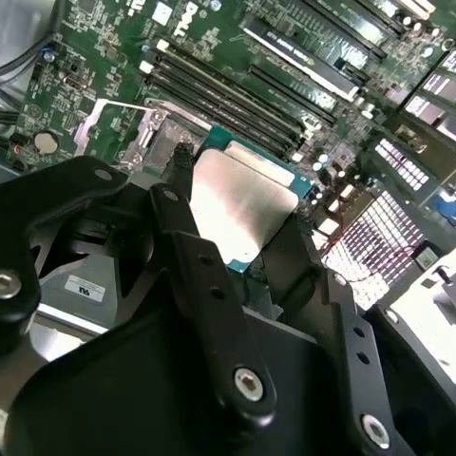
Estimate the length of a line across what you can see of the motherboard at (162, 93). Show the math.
True size: about 32.7 cm
Opposite edges: (28, 93), (408, 93)
Apparent size = 408 - 28 = 380 px
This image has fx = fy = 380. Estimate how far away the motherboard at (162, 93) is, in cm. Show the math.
Distance = focal length * true size / apparent size = 380 * 32.7 / 380 = 32.7 cm
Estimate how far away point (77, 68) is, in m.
0.311
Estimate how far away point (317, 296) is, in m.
0.111
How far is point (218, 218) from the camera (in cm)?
14.8
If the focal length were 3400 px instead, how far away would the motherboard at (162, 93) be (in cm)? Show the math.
Distance = focal length * true size / apparent size = 3400 * 32.7 / 380 = 292.6 cm
